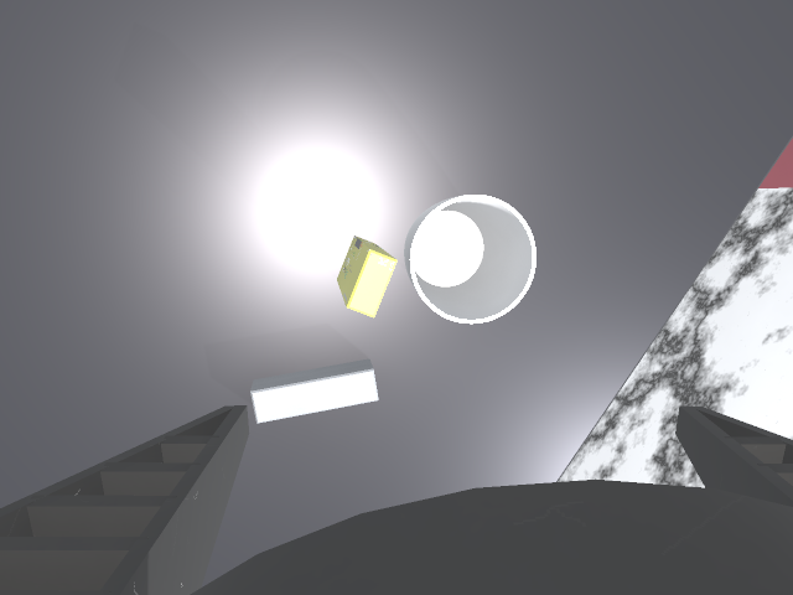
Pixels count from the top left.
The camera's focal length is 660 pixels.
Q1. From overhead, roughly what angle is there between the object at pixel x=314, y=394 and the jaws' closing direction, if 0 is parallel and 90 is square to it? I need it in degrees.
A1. 9°

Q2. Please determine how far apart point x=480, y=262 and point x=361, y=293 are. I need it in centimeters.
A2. 10.0 centimetres

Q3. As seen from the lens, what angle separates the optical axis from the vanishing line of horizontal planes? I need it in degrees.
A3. 78°

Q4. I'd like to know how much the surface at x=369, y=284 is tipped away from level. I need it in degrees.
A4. 0°

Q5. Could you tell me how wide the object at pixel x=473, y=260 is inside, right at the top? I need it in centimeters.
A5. 4.9 centimetres

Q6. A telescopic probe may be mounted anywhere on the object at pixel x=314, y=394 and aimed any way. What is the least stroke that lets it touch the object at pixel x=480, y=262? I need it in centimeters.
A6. 4.1 centimetres

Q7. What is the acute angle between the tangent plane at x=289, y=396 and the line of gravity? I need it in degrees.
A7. 90°

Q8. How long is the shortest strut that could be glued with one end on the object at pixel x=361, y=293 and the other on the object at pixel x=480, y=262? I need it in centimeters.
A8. 0.8 centimetres

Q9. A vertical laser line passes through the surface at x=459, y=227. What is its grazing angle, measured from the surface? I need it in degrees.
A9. 90°

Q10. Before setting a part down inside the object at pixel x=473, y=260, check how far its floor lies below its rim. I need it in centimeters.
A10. 5.3 centimetres

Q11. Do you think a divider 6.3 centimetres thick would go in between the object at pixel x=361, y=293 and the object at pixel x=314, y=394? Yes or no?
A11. no

